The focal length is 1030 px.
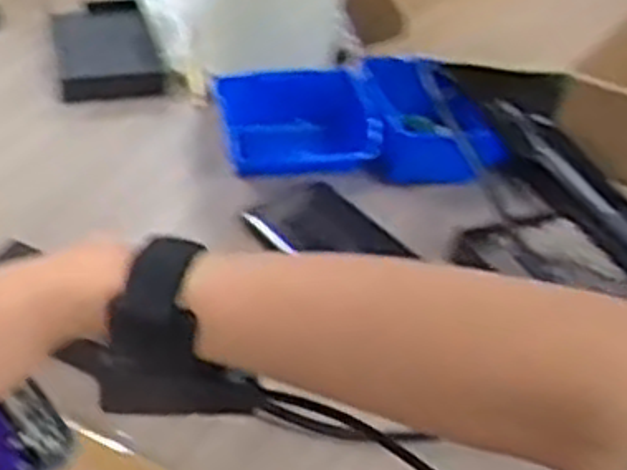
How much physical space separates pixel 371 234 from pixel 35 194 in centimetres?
27.9

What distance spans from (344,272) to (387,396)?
0.050 metres

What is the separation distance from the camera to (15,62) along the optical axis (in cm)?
87.5

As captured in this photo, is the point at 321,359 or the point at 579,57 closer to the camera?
the point at 321,359

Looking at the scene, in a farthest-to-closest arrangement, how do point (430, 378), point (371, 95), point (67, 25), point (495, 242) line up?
point (67, 25)
point (371, 95)
point (495, 242)
point (430, 378)

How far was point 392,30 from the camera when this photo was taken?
2.918ft

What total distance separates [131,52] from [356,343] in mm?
579

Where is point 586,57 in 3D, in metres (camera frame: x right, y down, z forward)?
(0.237, -0.159, 1.019)

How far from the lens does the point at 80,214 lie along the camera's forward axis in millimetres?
809

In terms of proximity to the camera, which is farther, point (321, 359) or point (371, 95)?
point (371, 95)

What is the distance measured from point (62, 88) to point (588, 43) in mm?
471

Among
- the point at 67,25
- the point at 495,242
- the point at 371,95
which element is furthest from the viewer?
the point at 67,25

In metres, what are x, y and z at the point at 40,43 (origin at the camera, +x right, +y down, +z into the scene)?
(-0.242, -0.173, 0.902)

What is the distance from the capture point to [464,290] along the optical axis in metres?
0.371

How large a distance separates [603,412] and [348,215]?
0.401m

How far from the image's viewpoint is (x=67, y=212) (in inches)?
32.01

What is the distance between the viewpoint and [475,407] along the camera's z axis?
37.7 centimetres

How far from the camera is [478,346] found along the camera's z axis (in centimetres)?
36.8

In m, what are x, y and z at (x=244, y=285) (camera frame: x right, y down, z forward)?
(-0.025, 0.018, 0.381)

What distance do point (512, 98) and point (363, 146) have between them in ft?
0.453

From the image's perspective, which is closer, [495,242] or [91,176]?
[495,242]

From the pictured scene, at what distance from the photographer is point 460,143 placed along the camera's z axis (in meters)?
0.782

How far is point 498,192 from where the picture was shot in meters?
0.786
